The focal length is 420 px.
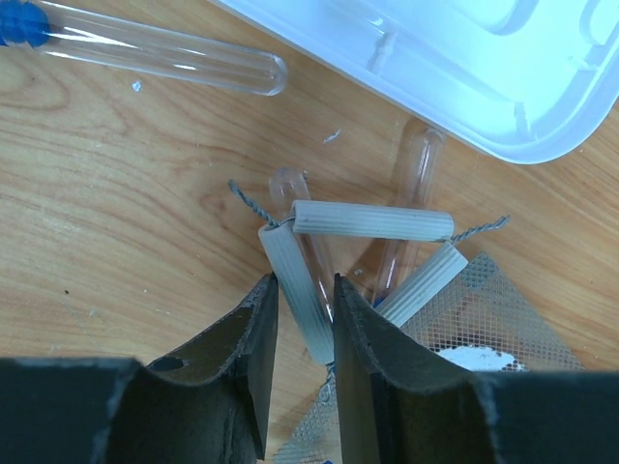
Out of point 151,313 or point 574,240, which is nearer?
point 151,313

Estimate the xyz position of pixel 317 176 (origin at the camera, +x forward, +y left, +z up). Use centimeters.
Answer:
(14.8, -0.3, 2.0)

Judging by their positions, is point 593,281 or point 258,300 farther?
point 593,281

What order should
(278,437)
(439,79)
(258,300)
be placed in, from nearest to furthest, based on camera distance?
(258,300) → (439,79) → (278,437)

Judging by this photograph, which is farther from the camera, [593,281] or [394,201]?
[593,281]

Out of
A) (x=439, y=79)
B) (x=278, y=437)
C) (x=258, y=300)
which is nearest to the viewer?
(x=258, y=300)

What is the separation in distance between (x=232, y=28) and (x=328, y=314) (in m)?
0.098

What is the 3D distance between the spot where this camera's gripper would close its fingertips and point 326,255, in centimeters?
1.4

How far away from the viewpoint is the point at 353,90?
141mm

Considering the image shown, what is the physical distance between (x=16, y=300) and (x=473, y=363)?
0.182 metres

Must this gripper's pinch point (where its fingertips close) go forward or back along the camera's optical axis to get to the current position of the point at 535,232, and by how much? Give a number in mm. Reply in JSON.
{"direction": "forward", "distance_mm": 26}

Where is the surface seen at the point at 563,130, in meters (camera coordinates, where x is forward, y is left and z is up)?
(0.147, -0.090, 0.036)

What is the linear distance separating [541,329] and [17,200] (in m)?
0.211

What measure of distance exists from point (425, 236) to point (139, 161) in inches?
3.80

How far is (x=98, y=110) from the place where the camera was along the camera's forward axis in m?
0.126

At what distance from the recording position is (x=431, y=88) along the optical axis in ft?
0.449

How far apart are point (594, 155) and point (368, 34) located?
11.1 centimetres

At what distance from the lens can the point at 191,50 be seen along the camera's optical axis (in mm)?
120

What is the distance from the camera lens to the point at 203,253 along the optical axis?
14.7cm

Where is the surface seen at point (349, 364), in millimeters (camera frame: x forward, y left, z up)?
(97, -9, -31)

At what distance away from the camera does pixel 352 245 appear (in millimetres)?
158

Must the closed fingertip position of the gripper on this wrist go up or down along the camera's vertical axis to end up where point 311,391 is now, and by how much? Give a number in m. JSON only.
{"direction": "down", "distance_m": 0.049}

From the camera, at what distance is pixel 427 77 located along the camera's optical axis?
0.446ft

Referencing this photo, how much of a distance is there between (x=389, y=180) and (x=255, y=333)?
0.085 metres

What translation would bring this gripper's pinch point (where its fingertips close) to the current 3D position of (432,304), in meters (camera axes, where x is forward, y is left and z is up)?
(0.026, -0.053, -0.011)

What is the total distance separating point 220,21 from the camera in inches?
4.92

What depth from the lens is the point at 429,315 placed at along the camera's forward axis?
0.580 ft
